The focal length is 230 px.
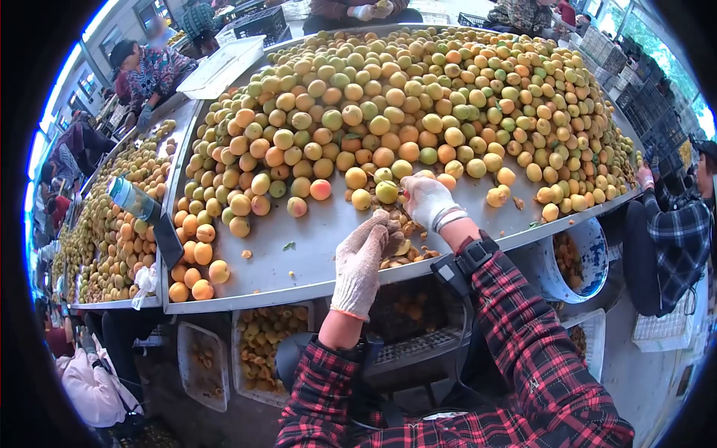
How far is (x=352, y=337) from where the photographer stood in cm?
28.9

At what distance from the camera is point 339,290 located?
0.950 feet

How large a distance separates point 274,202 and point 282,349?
0.335 meters

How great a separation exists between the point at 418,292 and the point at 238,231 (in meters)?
0.626

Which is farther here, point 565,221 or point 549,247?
point 549,247

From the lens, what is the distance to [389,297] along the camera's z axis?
791 millimetres

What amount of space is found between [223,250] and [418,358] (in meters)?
0.548

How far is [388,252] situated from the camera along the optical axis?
371 millimetres

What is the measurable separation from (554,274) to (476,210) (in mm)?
311

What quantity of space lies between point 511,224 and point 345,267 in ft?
1.355

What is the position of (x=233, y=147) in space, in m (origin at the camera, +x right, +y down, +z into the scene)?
(-0.355, -0.200, 0.455)

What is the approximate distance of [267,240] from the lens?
48.5 centimetres

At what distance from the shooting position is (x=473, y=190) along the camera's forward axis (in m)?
0.521

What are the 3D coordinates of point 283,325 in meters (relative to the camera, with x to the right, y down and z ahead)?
(-0.345, 0.347, 0.723)

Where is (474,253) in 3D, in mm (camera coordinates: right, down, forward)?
(139, 35, 314)

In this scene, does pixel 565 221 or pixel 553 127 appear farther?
pixel 553 127

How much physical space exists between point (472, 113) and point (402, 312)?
67.9 centimetres

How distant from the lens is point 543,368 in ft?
0.572

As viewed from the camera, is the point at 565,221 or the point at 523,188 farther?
the point at 523,188

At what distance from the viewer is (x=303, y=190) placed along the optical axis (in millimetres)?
477

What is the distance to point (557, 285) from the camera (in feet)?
1.623
